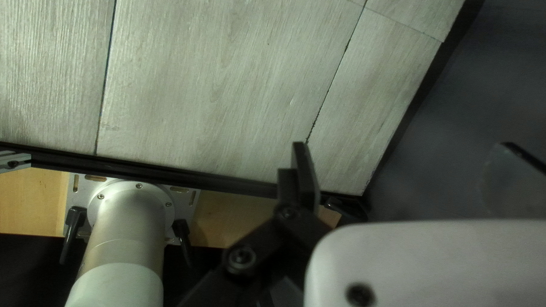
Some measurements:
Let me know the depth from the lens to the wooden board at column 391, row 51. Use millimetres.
Around 463 mm.
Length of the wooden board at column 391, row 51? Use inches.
Around 11.6 in.
